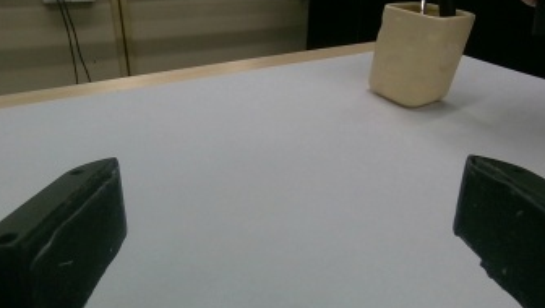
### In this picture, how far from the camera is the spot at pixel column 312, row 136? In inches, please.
The spot at pixel column 312, row 136 sits about 14.3 in away.

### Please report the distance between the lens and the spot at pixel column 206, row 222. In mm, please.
Maybe 249 mm.

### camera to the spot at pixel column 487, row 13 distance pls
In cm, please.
90.5 cm, roughly.

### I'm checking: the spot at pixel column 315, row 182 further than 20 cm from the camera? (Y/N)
Y

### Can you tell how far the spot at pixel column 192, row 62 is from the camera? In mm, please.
Around 1646 mm.

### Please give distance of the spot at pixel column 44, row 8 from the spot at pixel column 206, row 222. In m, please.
I'd say 1.330 m.

